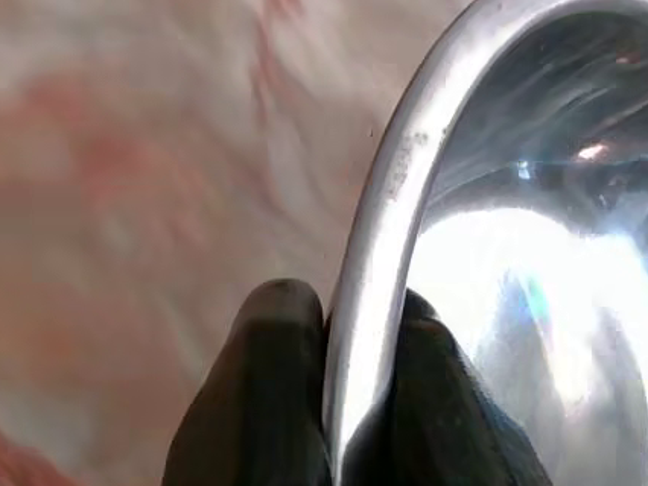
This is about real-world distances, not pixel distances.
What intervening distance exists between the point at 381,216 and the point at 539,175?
0.087 meters

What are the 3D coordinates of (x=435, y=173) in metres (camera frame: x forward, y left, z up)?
(0.077, -0.014, 0.008)

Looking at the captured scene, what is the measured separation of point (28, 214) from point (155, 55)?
0.100m

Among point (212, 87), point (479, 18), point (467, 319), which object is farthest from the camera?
point (212, 87)

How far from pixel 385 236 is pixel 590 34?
0.216 feet

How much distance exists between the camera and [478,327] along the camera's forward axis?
137mm

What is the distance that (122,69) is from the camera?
244mm

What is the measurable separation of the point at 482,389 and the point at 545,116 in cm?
8.1

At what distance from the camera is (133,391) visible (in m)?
0.183

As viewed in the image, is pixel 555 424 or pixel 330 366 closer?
pixel 330 366

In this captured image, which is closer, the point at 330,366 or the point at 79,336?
the point at 330,366

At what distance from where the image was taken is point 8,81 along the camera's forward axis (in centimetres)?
21.1

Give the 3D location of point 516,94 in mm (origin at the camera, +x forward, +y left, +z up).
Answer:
(122, -37, 28)

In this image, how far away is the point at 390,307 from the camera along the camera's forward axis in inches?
2.67

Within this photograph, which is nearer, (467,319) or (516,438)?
(516,438)

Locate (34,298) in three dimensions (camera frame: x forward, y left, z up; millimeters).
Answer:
(179, 88, -17)

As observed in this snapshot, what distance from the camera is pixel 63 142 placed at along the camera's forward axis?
0.695 ft

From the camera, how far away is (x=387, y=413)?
6.6cm

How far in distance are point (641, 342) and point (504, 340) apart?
0.157 feet

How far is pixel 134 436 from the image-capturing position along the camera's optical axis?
177 millimetres

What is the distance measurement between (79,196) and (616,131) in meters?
0.162

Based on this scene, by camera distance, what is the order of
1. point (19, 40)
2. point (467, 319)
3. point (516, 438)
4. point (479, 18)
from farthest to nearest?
point (19, 40), point (467, 319), point (479, 18), point (516, 438)

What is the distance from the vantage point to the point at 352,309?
2.63 inches
